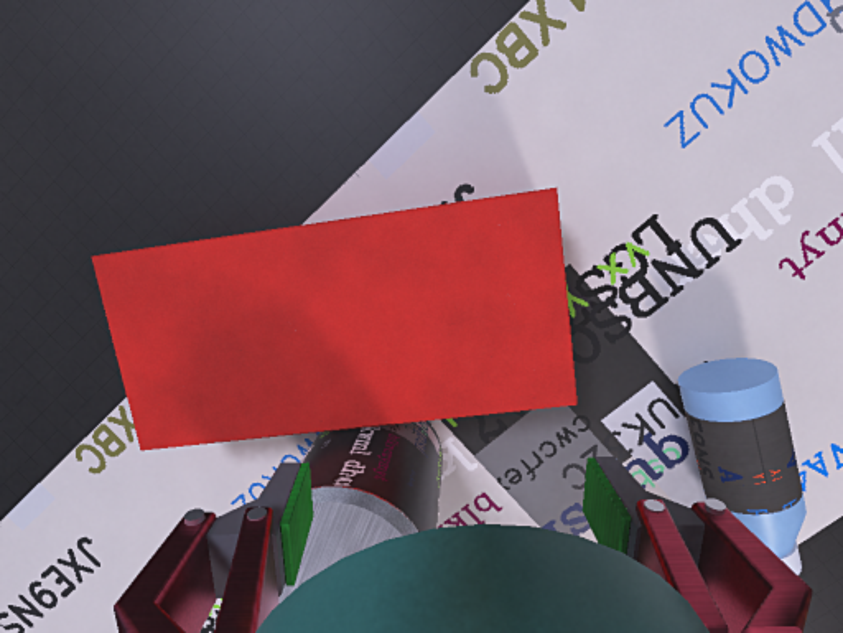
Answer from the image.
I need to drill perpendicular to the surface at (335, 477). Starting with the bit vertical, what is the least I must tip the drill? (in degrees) About 90 deg
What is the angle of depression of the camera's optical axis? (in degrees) About 78 deg
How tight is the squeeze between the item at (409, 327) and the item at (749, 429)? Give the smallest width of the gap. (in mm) About 60 mm
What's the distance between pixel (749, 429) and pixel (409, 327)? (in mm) About 168 mm
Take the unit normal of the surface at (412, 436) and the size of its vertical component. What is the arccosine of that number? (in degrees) About 90 deg
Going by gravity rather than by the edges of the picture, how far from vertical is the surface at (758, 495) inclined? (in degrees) About 75 deg
